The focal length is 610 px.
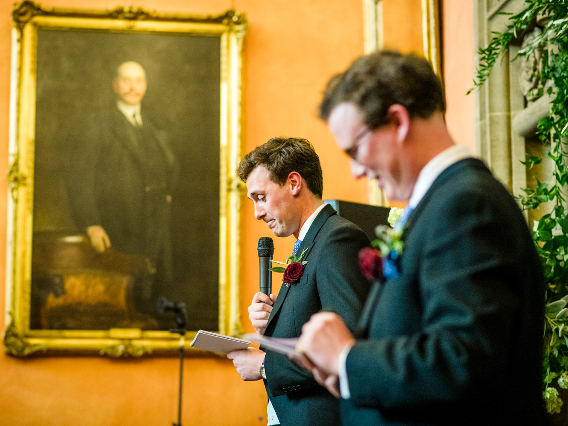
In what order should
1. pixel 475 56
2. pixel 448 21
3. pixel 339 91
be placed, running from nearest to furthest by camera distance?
pixel 339 91 < pixel 475 56 < pixel 448 21

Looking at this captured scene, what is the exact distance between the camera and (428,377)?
3.65ft

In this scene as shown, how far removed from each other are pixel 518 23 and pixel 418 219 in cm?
210

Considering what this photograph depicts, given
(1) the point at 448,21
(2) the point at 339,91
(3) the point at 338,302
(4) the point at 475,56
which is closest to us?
(2) the point at 339,91

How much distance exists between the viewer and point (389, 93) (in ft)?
4.29

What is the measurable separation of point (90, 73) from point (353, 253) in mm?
3757

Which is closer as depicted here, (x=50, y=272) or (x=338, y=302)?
(x=338, y=302)

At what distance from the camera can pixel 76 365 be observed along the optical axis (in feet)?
16.0

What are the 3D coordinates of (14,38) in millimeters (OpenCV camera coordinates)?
(-2286, -1481, 5099)

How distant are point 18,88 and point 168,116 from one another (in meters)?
1.27

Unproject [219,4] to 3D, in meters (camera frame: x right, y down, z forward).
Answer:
(-0.57, -1.85, 5.36)

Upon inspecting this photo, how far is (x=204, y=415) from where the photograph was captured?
4913mm

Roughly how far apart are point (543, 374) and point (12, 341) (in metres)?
3.94

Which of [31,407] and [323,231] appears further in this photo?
[31,407]

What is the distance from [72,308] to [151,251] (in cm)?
78

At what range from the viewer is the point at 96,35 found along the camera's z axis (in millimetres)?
5192

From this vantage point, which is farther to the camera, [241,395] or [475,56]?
[241,395]

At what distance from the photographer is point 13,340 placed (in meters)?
4.82

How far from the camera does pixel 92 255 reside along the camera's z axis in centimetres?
497

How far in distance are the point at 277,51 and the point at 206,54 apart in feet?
2.05

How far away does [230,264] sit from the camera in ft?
16.6

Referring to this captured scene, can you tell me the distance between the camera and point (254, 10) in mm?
5363

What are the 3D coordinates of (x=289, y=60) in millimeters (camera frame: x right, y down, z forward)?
(52, -1342, 5331)
